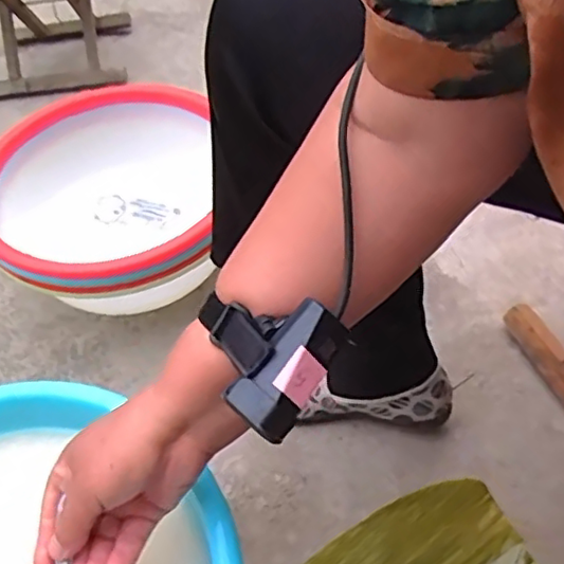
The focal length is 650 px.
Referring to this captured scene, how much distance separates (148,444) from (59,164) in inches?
26.81

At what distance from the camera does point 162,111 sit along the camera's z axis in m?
1.03

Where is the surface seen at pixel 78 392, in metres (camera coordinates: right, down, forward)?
(-0.165, 0.089, 0.518)

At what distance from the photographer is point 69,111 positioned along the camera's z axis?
3.225ft

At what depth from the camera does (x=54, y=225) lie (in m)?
0.98

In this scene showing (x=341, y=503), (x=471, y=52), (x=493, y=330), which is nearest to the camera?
(x=471, y=52)

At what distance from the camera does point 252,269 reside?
380 millimetres

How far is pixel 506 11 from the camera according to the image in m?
0.28

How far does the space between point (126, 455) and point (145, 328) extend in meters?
0.53

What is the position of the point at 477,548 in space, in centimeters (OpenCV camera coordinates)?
(9.3, 12.7, 31.5)

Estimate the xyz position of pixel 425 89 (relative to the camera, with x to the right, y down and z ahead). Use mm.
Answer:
(69, -93, 321)

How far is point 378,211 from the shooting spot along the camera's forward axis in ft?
1.17

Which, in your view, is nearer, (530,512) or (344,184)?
(344,184)

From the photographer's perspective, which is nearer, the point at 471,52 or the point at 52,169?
the point at 471,52

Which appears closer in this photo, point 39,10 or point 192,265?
point 192,265

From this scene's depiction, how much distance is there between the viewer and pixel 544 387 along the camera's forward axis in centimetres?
83.0

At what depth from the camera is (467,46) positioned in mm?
296

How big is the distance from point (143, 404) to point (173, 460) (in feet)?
0.13

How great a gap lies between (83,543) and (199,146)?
787 millimetres

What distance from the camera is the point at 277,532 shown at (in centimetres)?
70.2

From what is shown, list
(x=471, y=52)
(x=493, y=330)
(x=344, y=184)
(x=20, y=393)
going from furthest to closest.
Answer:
(x=493, y=330), (x=20, y=393), (x=344, y=184), (x=471, y=52)

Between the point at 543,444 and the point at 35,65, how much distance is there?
1.28m

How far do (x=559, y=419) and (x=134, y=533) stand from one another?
566 millimetres
